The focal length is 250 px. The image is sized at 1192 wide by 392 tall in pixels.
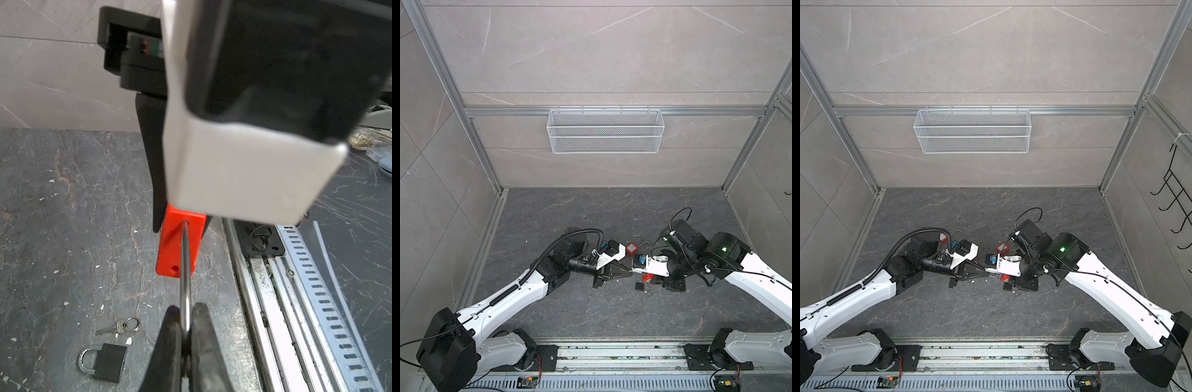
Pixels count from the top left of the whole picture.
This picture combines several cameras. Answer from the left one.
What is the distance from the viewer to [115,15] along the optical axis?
0.096 meters

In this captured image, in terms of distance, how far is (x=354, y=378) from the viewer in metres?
0.322

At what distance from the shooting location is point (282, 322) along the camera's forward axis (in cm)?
35.9

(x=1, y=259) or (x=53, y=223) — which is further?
(x=53, y=223)

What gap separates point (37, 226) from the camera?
414mm

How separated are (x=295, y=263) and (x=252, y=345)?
144mm

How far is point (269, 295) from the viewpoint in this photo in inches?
15.05

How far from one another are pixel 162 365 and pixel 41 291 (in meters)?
0.349

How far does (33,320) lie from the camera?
12.57 inches

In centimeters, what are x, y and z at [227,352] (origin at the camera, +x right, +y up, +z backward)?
(3.9, -17.8, -32.5)

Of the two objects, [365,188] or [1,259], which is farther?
[365,188]

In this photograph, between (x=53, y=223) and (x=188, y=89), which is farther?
(x=53, y=223)

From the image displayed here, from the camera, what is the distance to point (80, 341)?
0.310 m

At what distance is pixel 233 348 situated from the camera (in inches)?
12.97

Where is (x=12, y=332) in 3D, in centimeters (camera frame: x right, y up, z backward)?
(-22.0, -15.2, -30.6)

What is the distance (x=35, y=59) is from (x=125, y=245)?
0.481m

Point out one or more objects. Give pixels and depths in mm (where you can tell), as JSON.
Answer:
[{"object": "black padlock", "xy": [106, 360], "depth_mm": 293}, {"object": "red padlock", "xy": [170, 248]}, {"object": "small keys", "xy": [119, 326], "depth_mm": 326}]

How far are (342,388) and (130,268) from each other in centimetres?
29.5
